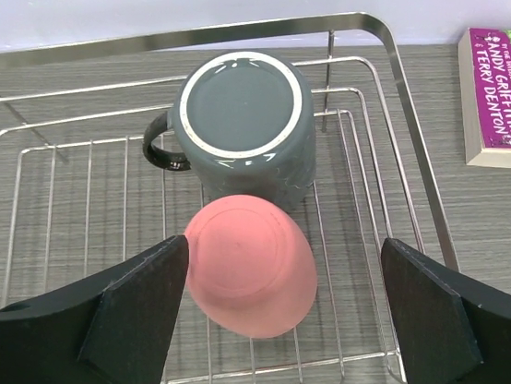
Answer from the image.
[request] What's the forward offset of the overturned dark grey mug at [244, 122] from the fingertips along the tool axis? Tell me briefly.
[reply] Estimated 83 mm.
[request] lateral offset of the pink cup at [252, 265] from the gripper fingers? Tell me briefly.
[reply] From here, 13 mm to the left.
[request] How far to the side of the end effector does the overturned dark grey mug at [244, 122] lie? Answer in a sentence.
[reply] It comes to 23 mm to the left.
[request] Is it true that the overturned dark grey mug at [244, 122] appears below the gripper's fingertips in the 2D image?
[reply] No.
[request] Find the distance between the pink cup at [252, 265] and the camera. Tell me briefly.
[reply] Roughly 156 mm from the viewpoint.
